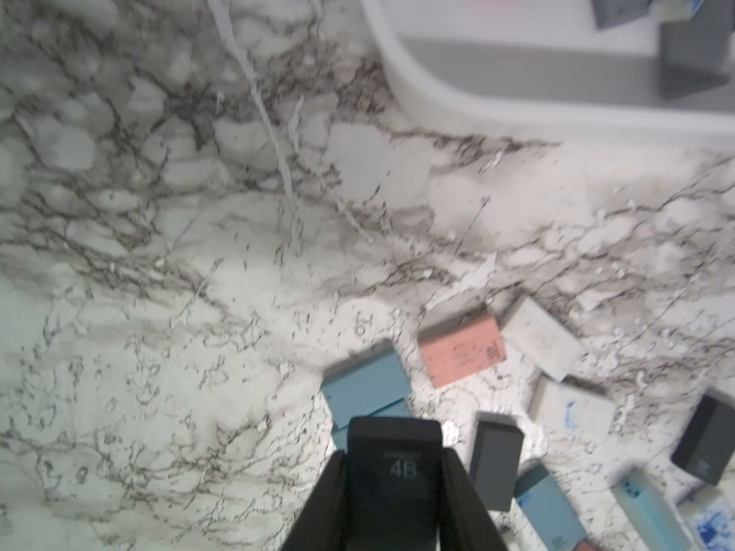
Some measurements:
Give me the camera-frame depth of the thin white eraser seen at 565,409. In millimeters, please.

Around 186 mm.

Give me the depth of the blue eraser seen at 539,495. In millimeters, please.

Around 188 mm.

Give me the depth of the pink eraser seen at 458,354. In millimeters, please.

Around 177 mm.

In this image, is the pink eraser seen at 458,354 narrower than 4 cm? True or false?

True.

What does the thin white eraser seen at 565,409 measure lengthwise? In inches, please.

Around 1.8 in.

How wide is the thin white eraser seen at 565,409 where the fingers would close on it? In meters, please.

Around 0.024 m.

